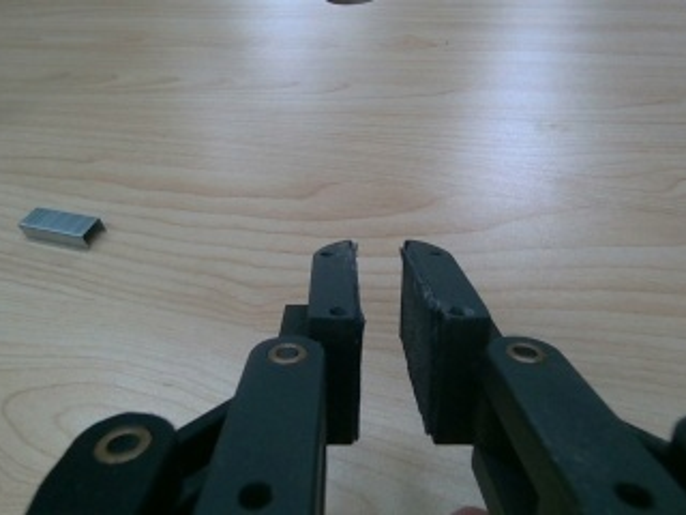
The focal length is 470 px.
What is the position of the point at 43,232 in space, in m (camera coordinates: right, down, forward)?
(-0.132, -0.011, 0.205)

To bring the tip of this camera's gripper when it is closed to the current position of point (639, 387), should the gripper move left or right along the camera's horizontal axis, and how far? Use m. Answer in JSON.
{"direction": "right", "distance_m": 0.081}

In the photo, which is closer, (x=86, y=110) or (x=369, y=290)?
(x=369, y=290)

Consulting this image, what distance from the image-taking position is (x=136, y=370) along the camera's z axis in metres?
0.16

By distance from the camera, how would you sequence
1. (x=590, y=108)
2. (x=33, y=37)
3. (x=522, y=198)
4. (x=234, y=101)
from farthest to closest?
(x=33, y=37) > (x=234, y=101) > (x=590, y=108) > (x=522, y=198)

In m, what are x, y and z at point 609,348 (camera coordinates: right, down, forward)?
(0.086, 0.029, 0.149)

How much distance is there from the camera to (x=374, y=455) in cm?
13.2

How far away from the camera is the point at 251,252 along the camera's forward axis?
7.56 inches

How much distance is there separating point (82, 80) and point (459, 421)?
1.152 ft

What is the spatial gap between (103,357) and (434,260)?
128mm

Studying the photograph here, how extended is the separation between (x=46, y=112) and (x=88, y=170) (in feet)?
0.29

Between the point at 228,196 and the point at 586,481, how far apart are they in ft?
0.64

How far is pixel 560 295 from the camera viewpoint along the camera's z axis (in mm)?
165

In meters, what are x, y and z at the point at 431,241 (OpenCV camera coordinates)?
(0.036, -0.006, 0.188)

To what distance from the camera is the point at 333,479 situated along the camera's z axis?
0.13m

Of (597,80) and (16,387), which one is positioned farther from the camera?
(597,80)

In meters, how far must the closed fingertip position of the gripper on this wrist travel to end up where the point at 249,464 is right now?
0.07

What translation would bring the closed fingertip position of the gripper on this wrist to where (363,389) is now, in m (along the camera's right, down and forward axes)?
(-0.002, 0.035, 0.034)

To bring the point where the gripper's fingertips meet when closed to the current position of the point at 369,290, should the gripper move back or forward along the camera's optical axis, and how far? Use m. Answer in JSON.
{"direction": "forward", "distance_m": 0.061}

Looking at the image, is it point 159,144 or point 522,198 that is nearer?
point 522,198

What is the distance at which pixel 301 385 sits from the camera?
64 mm

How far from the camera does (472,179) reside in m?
0.21

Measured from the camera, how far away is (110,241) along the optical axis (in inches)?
8.06

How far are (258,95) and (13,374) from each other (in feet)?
0.65

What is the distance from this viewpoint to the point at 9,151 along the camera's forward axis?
10.48 inches

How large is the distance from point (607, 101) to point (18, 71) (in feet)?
1.31

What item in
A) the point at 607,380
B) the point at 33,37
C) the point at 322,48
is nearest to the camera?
the point at 607,380
